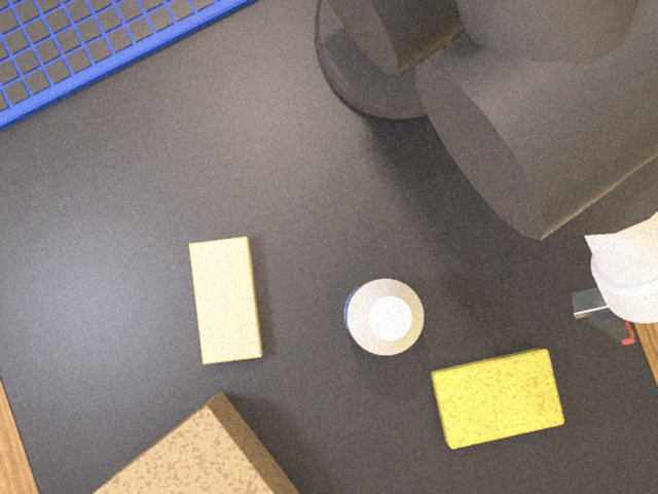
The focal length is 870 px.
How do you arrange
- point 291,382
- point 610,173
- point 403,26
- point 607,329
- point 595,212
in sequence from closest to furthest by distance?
point 610,173
point 595,212
point 403,26
point 607,329
point 291,382

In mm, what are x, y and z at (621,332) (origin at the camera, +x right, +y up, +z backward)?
(197, -58, -584)

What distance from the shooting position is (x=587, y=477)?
72.0cm

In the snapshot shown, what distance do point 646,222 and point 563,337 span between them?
0.850 ft

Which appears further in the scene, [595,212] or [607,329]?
[607,329]

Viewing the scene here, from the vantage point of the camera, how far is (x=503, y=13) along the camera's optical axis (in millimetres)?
382

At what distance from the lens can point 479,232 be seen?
730mm

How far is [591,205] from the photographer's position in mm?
448

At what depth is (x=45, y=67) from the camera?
2.349ft

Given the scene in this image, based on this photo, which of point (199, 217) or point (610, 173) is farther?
point (199, 217)

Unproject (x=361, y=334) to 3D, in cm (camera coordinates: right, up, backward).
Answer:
(2.3, -6.4, -62.9)

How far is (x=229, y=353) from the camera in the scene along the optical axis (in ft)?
2.284

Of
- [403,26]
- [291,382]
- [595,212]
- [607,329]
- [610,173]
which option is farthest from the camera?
[291,382]

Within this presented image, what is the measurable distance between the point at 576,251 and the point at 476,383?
14.3cm

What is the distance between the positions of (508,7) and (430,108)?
0.097m

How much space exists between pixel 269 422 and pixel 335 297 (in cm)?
11.6

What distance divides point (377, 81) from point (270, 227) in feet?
0.490

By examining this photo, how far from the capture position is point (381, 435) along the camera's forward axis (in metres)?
0.719

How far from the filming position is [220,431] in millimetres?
622

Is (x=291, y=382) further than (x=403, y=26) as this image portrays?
Yes

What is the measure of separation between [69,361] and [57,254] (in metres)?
0.090

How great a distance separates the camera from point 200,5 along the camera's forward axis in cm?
72.1

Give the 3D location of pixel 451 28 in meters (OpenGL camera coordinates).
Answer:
(0.077, 0.137, -0.544)
